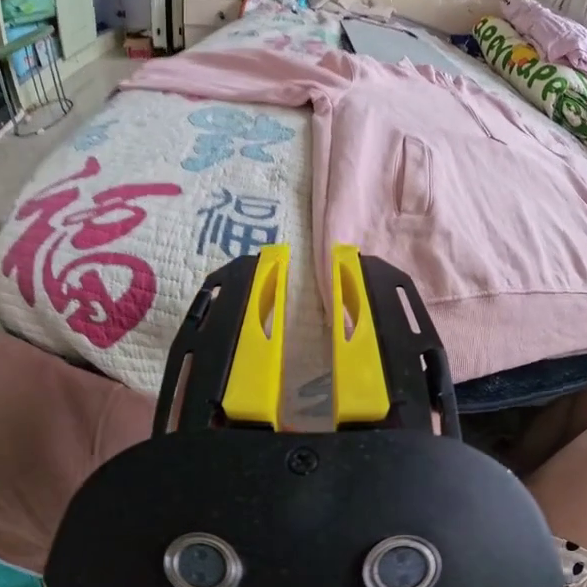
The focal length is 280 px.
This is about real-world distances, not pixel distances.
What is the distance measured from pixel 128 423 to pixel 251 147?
0.359m

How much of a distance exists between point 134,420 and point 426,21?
2.653 m

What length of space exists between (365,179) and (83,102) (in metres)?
2.084

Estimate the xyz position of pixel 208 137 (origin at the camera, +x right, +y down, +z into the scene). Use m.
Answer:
(-0.126, -0.218, 0.351)

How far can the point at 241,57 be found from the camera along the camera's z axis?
0.454 metres

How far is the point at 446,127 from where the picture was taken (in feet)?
1.383

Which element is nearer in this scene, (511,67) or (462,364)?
(462,364)

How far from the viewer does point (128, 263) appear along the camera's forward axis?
9.66 inches

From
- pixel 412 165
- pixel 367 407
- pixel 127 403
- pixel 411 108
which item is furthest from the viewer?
pixel 411 108

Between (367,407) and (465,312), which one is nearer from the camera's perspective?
(367,407)

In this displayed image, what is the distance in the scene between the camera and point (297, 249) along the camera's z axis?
281 millimetres

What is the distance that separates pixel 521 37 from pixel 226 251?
2179 mm

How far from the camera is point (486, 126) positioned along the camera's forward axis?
468 millimetres

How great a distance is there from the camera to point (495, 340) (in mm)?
255

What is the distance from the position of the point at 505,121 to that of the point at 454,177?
1.592ft

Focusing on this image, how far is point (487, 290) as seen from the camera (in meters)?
0.264

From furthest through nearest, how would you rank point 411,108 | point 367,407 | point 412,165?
point 411,108 > point 412,165 > point 367,407

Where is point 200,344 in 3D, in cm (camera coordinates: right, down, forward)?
(-2.7, 1.6, 8.1)

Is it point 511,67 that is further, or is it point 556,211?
point 511,67

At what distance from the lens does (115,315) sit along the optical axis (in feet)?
0.802

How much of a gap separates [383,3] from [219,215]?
233.5cm

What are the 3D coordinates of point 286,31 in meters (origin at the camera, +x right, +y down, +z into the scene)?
(-0.043, -0.960, 0.744)

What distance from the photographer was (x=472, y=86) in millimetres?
579
